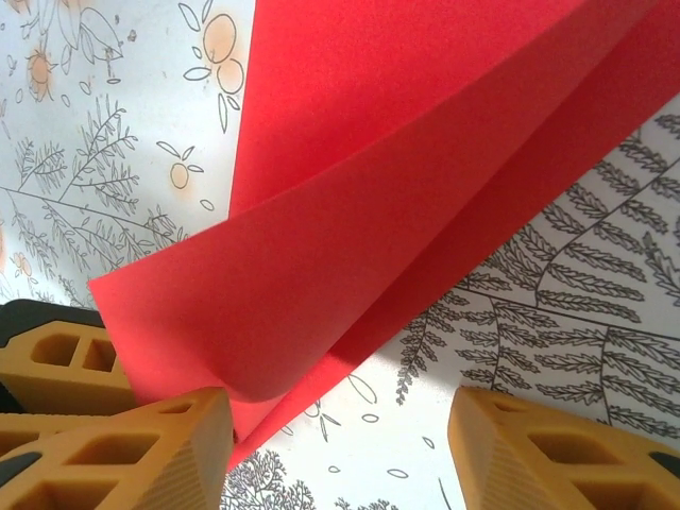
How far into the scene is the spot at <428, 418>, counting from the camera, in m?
0.10 m
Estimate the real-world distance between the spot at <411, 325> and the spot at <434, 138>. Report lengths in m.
0.05 m
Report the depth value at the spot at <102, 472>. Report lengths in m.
0.06 m
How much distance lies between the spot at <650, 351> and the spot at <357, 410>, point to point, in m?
0.07 m
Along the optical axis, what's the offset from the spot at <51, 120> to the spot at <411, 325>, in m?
-0.07 m
